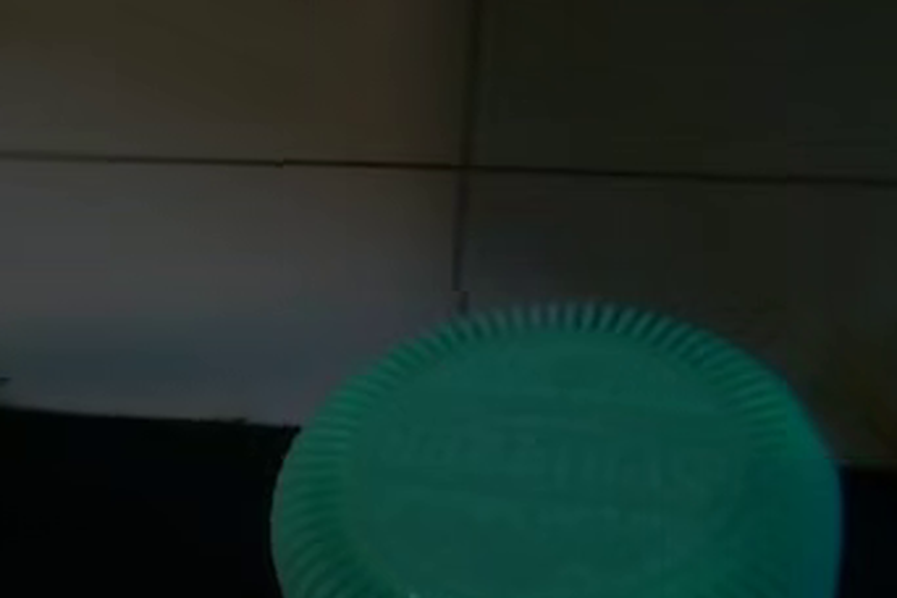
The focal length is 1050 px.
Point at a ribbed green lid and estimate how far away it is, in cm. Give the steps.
Pixel: (559, 523)
Edges: (281, 583), (832, 583)
Size in the image = 832 − 281 = 551 px
Actual size ≈ 3.6 cm
Distance = focal length × actual size / size in the image = 1050 × 3.6 / 551 = 6.9 cm
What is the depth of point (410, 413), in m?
0.074
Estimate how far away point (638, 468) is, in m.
0.068
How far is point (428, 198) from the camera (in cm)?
67.0
